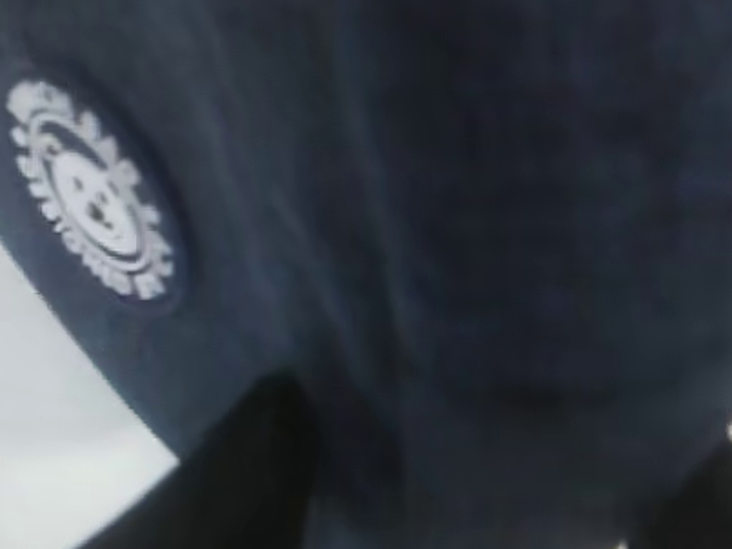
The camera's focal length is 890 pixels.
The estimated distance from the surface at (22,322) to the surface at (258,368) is 14.4 centimetres.
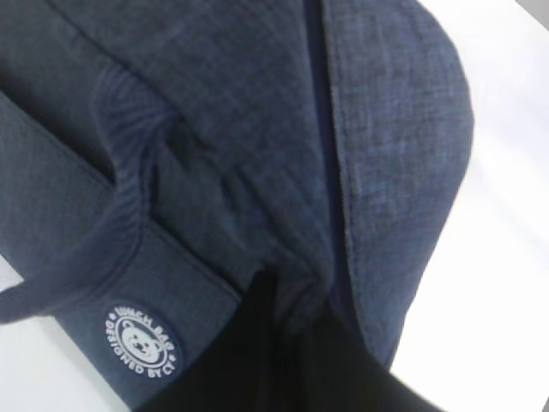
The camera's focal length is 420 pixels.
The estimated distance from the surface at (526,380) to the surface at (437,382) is 8.4 centimetres.
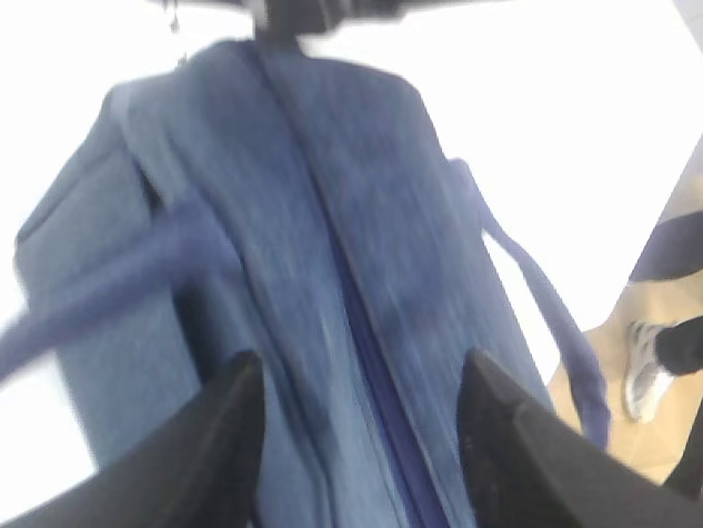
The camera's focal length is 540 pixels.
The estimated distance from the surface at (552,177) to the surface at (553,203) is 2.1 centimetres.
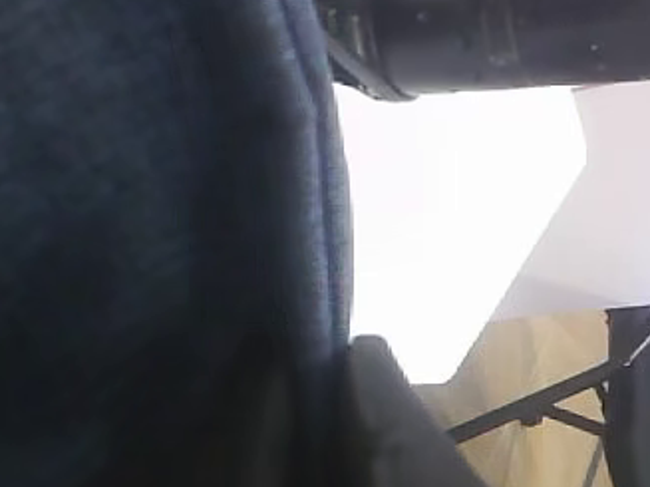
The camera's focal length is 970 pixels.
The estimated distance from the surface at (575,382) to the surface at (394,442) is 186.5 centimetres.
